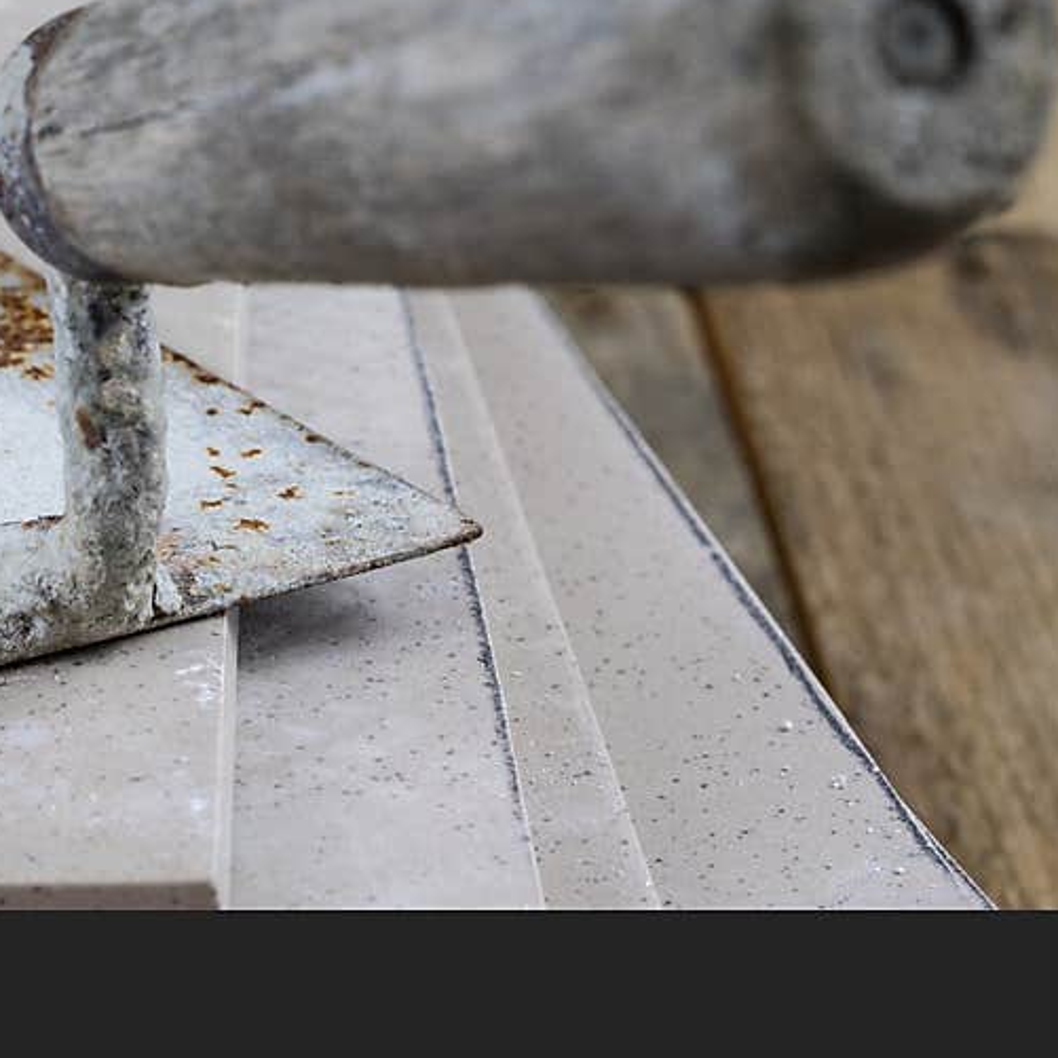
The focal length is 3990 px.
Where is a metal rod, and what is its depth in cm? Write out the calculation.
Pixel: (110, 442)
Edge pixels: (98, 286), (127, 615)
Span in pixels = sqrt((127 - 98)^2 + (615 - 286)^2) = 330 px
Physical span: about 4.2 cm
Depth = focal length * physical span / span in pixels = 3990 * 4.2 / 330 = 50.8 cm
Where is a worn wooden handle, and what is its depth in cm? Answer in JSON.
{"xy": [562, 81], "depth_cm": 40.5}
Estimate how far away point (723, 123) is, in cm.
39.9
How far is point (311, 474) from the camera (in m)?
0.557
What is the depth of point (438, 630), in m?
0.544
